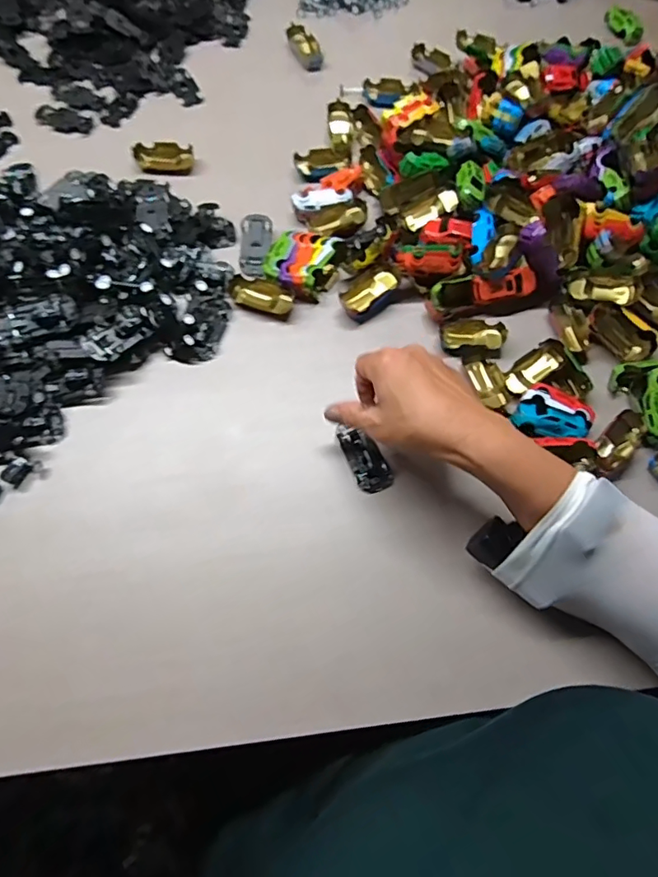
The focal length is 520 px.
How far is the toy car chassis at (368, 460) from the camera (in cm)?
44.9
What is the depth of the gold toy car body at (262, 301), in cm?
50.9
